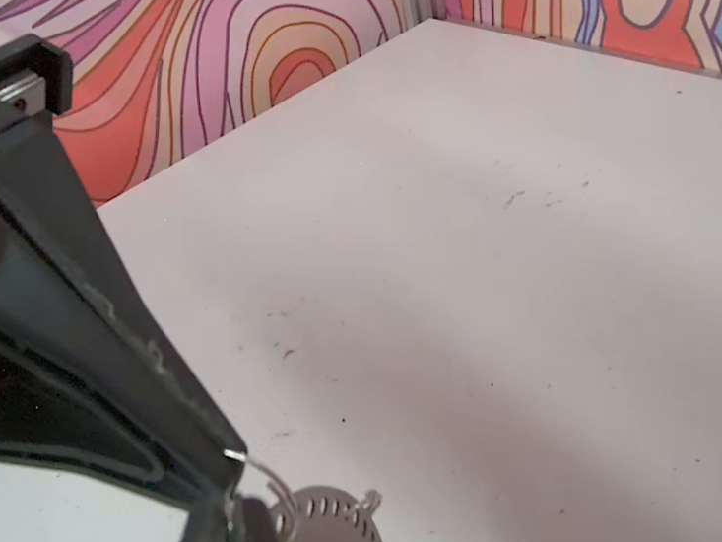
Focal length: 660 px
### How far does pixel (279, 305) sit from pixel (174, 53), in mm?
340mm

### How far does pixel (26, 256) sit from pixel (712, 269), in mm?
417mm

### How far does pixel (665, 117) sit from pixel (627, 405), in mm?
271mm

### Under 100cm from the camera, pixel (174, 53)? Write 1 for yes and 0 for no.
1

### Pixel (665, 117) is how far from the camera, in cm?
56.5cm

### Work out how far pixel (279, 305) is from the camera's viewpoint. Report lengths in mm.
482mm

